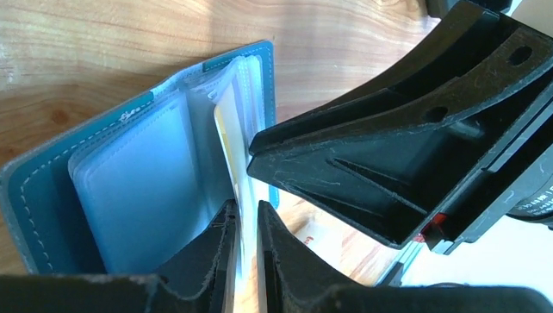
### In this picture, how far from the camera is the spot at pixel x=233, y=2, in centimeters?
The depth is 17.0 cm.

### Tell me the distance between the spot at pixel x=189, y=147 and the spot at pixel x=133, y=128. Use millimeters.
The distance is about 29 mm.

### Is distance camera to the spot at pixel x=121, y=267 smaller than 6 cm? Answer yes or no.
no

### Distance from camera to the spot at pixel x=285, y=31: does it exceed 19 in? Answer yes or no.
no

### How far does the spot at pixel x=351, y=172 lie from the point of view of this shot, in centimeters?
Maybe 16.4 cm.

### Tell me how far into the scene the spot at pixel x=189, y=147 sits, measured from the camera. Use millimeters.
Estimated at 136 mm.

